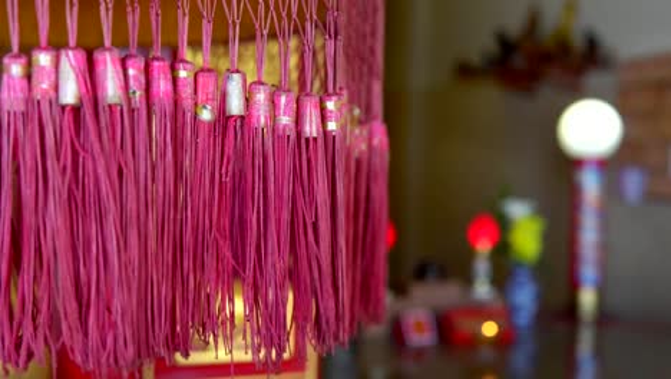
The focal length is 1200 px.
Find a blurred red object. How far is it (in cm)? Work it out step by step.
Pixel: (476, 325)
Edge pixels: (440, 325), (511, 326)
Span in pixels = √((511 − 440)² + (326 − 325)²) = 71 px
Physical span ≈ 15.3 cm
Distance from the camera = focal length × physical span ÷ span in pixels = 1200 × 15.3 ÷ 71 = 258.6 cm
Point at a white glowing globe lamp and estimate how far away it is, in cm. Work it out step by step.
Pixel: (589, 129)
Edge pixels: (557, 135), (621, 124)
Span in pixels = √((621 − 557)² + (135 − 124)²) = 65 px
Physical span ≈ 15.5 cm
Distance from the camera = focal length × physical span ÷ span in pixels = 1200 × 15.5 ÷ 65 = 286.2 cm
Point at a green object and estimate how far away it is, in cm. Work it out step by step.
Pixel: (526, 239)
Edge pixels: (522, 263), (532, 214)
Span in pixels = √((532 − 522)² + (263 − 214)²) = 50 px
Physical span ≈ 12.0 cm
Distance from the camera = focal length × physical span ÷ span in pixels = 1200 × 12.0 ÷ 50 = 288.0 cm
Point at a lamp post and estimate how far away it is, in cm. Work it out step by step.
Pixel: (588, 206)
Edge pixels: (585, 320), (591, 99)
Span in pixels = √((591 − 585)² + (320 − 99)²) = 221 px
Physical span ≈ 54.1 cm
Distance from the camera = focal length × physical span ÷ span in pixels = 1200 × 54.1 ÷ 221 = 293.8 cm
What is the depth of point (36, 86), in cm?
129.0
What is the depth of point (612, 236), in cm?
307.4
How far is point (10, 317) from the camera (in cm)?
130.4
